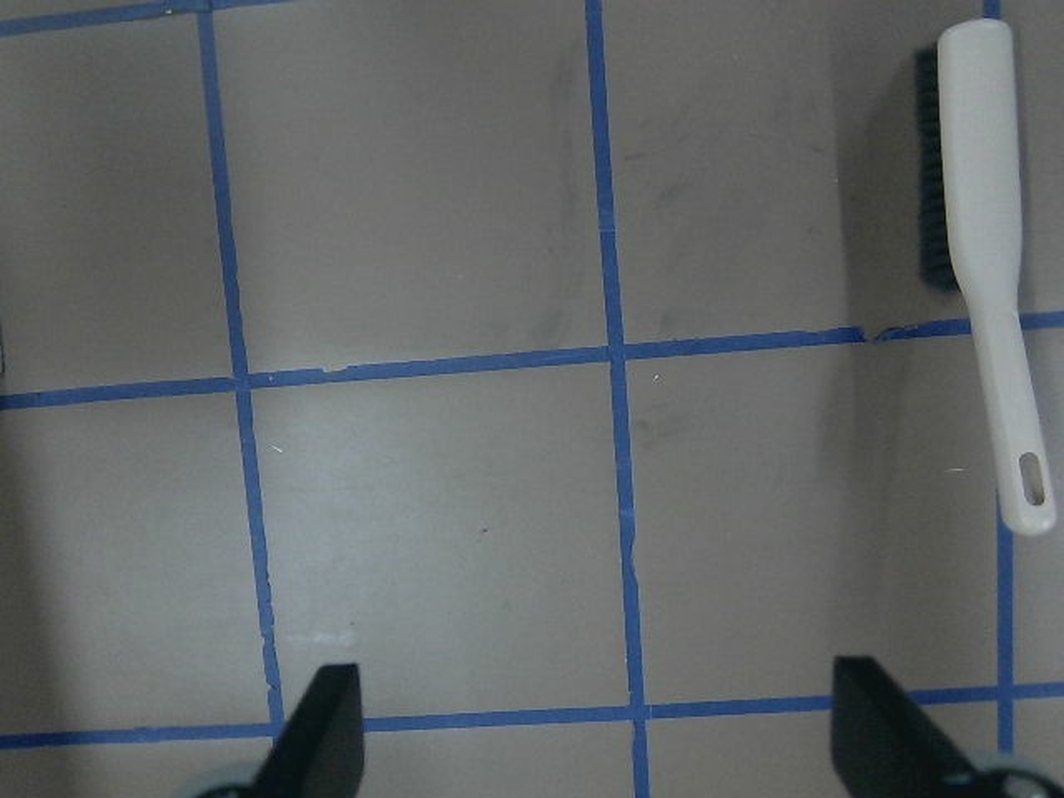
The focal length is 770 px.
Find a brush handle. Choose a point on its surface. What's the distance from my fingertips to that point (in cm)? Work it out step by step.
Where the fingertips would meet: pixel (594, 682), depth ≈ 16.0 cm
Brush handle: pixel (1024, 486), depth ≈ 40.1 cm
Ahead = object depth − fingertip depth = 40.1 − 16.0 = 24.1 cm
Right of the fingertips ≈ 24.2 cm
Down from the fingertips ≈ -1.2 cm
Straight-line distance = √(ahead² + right² + down²) = √(24.1² + 24.2² + (-1.2)²) = 34.2 cm
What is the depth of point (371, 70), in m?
0.48
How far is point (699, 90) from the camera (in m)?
0.47
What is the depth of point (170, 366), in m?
0.50
